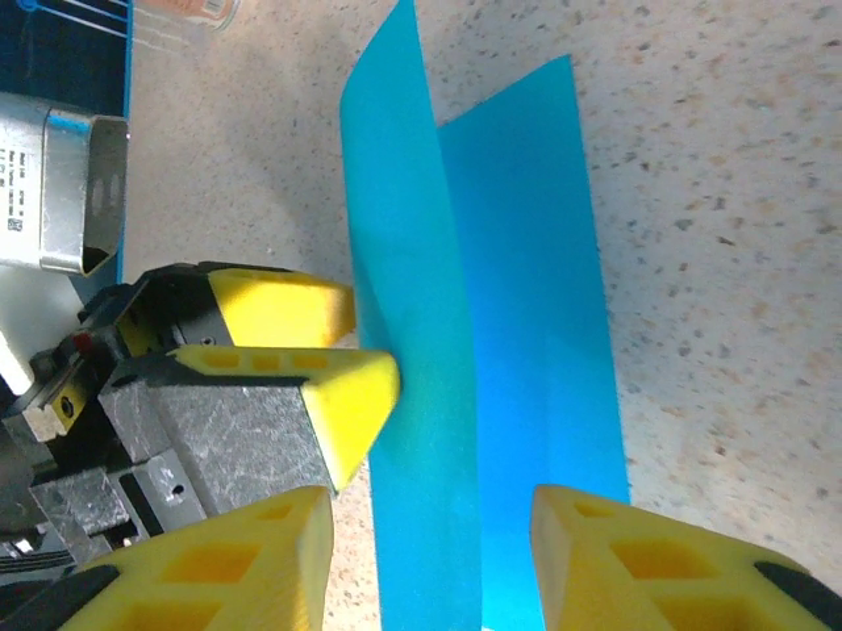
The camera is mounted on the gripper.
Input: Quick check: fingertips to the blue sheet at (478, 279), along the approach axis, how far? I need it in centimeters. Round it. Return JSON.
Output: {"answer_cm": 11}
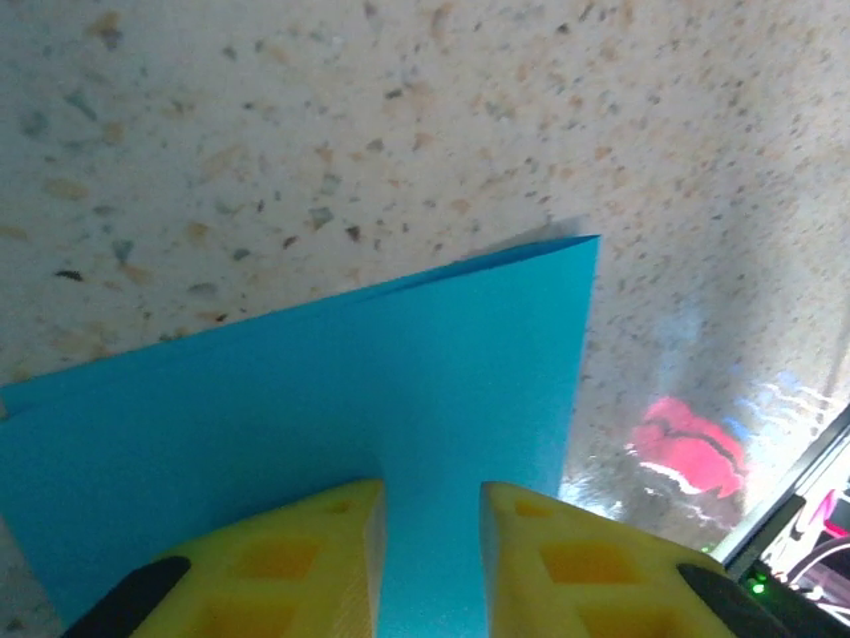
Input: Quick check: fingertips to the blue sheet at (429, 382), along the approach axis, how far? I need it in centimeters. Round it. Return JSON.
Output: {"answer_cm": 1}
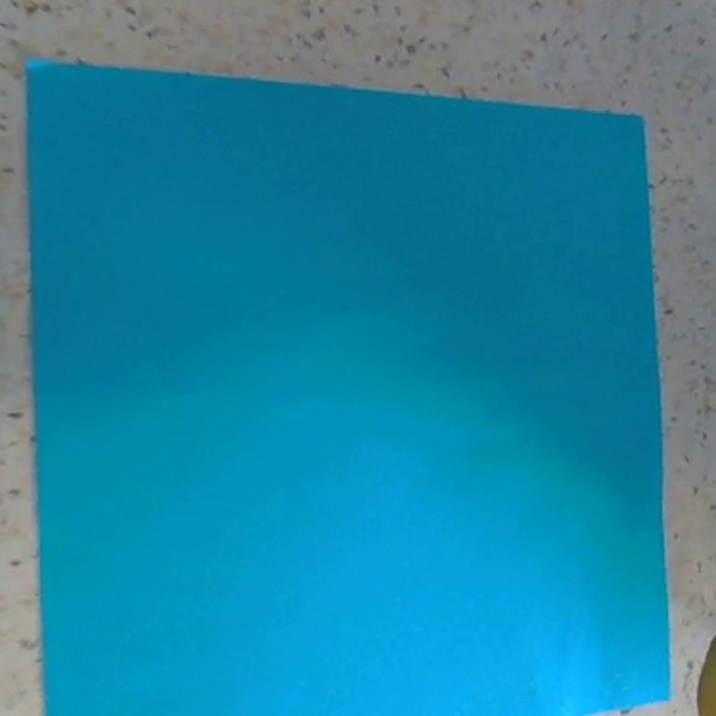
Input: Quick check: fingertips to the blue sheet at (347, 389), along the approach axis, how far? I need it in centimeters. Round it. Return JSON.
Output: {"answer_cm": 13}
